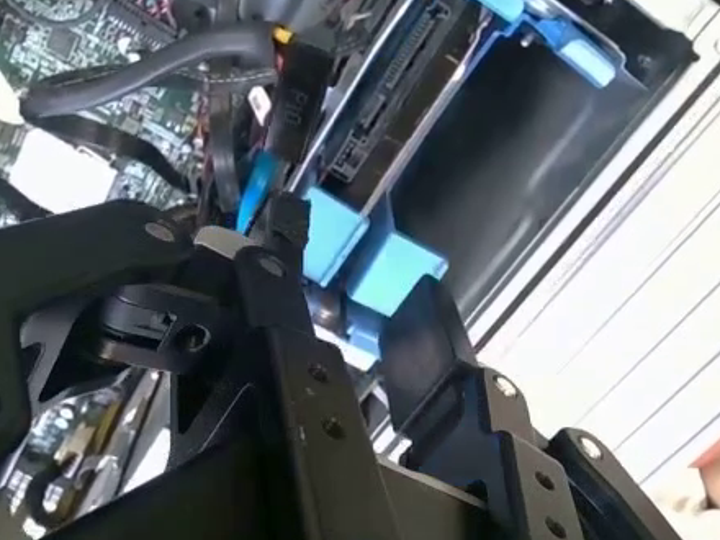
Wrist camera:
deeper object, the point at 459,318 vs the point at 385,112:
the point at 385,112
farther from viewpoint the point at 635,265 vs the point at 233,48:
the point at 635,265
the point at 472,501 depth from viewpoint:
9.3 cm
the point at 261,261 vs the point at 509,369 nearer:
the point at 261,261
